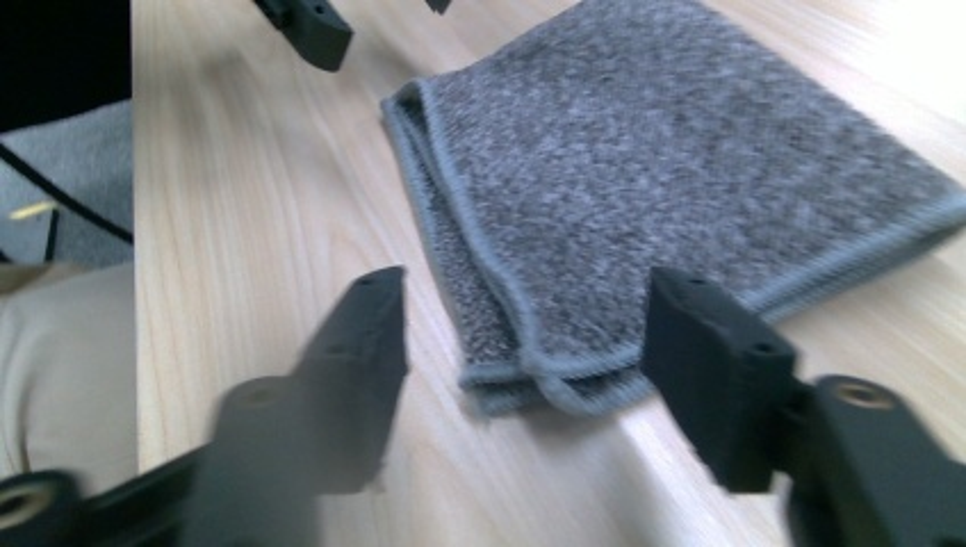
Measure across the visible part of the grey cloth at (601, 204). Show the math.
True size ≈ 13.3 cm
Opposite edges: (440, 281), (831, 96)
Apparent size = sqrt((831 - 440)^2 + (281 - 96)^2) = 433 px
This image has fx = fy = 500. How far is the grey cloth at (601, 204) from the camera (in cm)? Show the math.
Depth = focal length * true size / apparent size = 500 * 13.3 / 433 = 15.4 cm
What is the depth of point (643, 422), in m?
0.13
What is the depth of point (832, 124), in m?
0.14
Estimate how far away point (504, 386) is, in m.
0.14
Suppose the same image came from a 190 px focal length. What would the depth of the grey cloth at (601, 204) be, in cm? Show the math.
Depth = focal length * true size / apparent size = 190 * 13.3 / 433 = 5.8 cm
